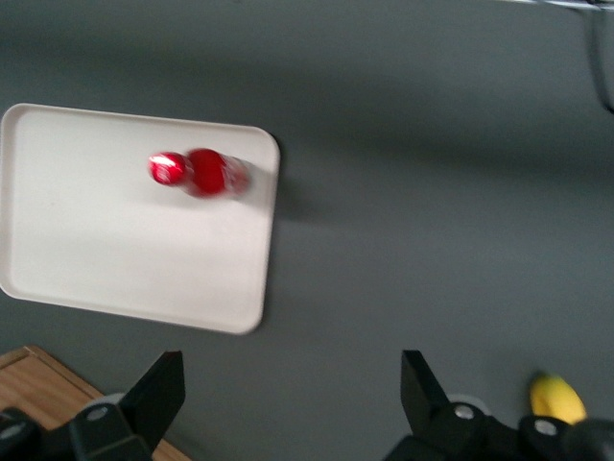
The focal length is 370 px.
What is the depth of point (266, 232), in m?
0.483
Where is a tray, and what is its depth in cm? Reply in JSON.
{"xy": [116, 241], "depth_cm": 49.9}
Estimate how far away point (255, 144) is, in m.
0.475
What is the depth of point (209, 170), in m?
0.355
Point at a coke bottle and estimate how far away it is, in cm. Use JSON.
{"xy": [197, 173], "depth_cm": 34.6}
